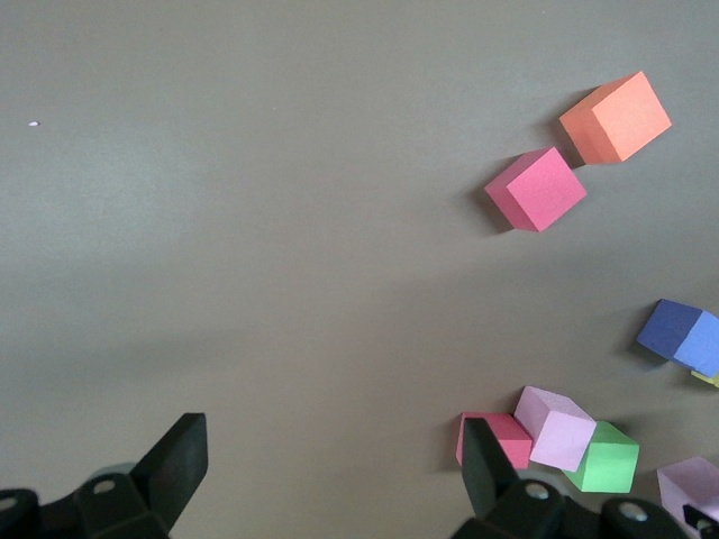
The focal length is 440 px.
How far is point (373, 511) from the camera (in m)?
0.54
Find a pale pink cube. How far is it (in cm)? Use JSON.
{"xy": [560, 427], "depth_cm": 47.2}
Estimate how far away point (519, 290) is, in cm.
50.3
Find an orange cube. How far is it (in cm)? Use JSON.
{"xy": [620, 117], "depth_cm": 41.6}
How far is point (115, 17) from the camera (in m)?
0.41
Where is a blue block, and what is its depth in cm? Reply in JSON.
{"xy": [680, 331], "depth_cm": 47.6}
